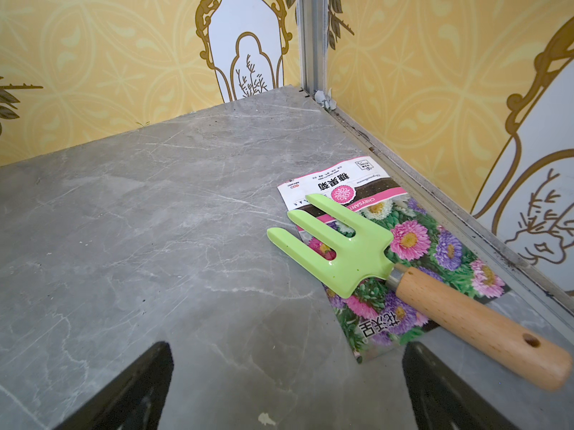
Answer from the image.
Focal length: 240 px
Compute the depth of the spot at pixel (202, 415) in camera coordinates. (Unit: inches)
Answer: 5.5 in
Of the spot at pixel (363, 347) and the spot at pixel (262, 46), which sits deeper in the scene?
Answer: the spot at pixel (262, 46)
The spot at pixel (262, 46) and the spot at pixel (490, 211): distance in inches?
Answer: 16.2 in
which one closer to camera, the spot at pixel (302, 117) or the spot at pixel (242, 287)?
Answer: the spot at pixel (242, 287)
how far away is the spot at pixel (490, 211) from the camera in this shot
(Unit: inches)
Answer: 10.2 in
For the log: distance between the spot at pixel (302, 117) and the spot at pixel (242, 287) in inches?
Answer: 11.0 in
